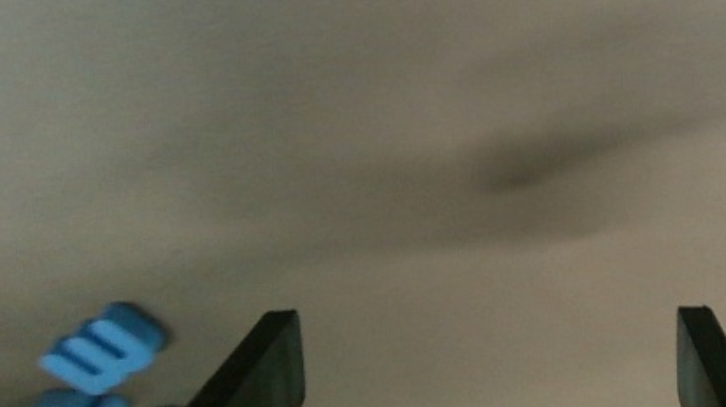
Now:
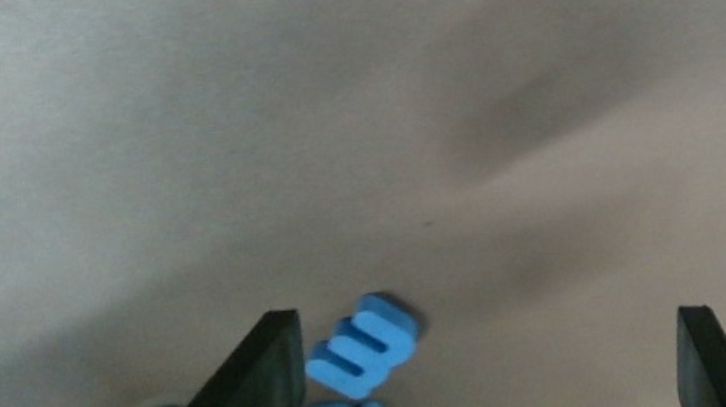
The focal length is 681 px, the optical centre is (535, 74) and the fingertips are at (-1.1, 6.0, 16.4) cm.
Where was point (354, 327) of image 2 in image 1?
[96, 331]
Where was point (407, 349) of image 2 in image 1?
[144, 359]
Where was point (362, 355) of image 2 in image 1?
[99, 358]
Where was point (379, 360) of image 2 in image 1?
[115, 365]
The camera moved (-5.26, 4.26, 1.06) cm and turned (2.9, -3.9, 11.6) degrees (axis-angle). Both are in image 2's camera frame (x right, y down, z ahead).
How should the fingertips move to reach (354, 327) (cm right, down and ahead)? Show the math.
In image 1: (96, 331)
Lens distortion: small
With the camera's turn undone = (96, 331) rotated by (-2.9, 3.9, -11.6) degrees = (211, 438)
Parallax in x = 211 - 354 = -143 px
Pixels from centre = 211 - 535 = -324 px
Depth = (focal length * move right - pixels from centre * move ahead) / parallax = (681 * (-5.26) - (-324) * 1.06) / (-143) = (-3582.06 - (-343.44)) / (-143) = -3238.62 / (-143) = 22.6 cm
Right of the camera = (x - centre x) * depth / focal length = (354 - 535) * 22.6 / 681 = -6.0 cm
Down from the camera = (y - centre y) * depth / focal length = (327 - 74) * 22.6 / 681 = 8.4 cm
Offset = (right, down, depth) - fingertips = (-6.0, 8.4, 22.6) - (-1.1, 6.0, 16.4) = (-4.9, 2.4, 6.2) cm
If I closed now, would that point be between the fingertips? no
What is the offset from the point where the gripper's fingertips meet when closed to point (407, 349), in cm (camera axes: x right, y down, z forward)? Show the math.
In image 1: (144, 359)
Lens distortion: small
With the camera's turn undone = (144, 359) rotated by (-2.9, 3.9, -11.6) degrees = (261, 458)
Parallax in x = 261 - 407 = -146 px
Pixels from centre = 261 - 535 = -274 px
Depth = (focal length * move right - pixels from centre * move ahead) / parallax = (681 * (-5.26) - (-274) * 1.06) / (-146) = (-3582.06 - (-290.44)) / (-146) = -3291.62 / (-146) = 22.5 cm
Right of the camera = (x - centre x) * depth / focal length = (407 - 535) * 22.5 / 681 = -4.2 cm
Down from the camera = (y - centre y) * depth / focal length = (349 - 74) * 22.5 / 681 = 9.1 cm
Offset = (right, down, depth) - fingertips = (-4.2, 9.1, 22.5) - (-1.1, 6.0, 16.4) = (-3.1, 3.1, 6.1) cm
If I closed now, would that point be between the fingertips? no
